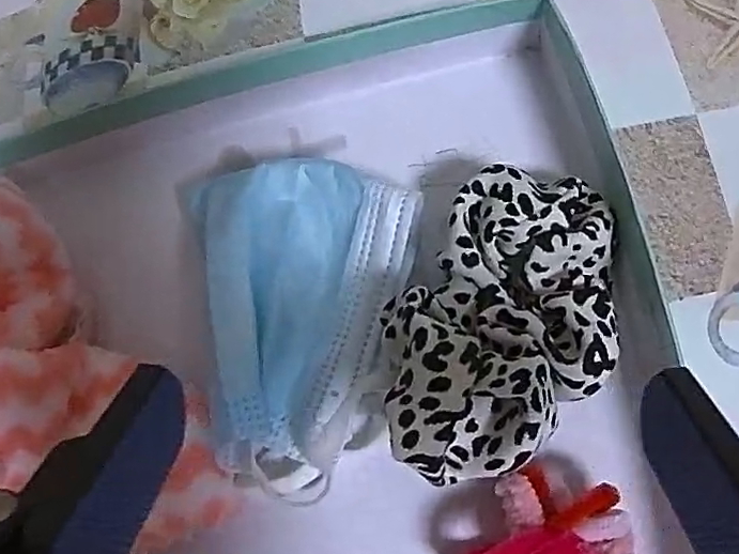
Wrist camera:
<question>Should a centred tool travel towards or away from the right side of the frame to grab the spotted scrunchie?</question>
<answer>Towards.</answer>
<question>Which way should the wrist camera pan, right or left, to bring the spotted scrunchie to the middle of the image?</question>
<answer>Right.</answer>
